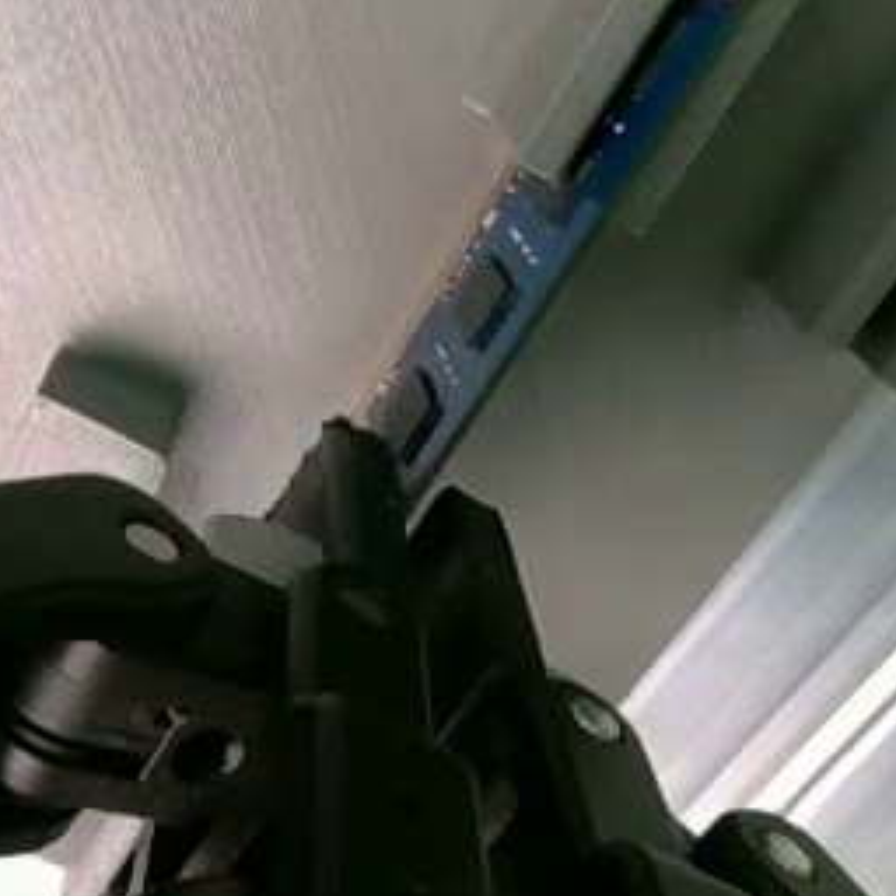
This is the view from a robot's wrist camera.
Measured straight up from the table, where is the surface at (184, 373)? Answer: approx. 0.0 cm
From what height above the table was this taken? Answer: approx. 16.3 cm
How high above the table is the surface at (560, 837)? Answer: approx. 7.8 cm
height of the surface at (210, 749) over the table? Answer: approx. 6.7 cm
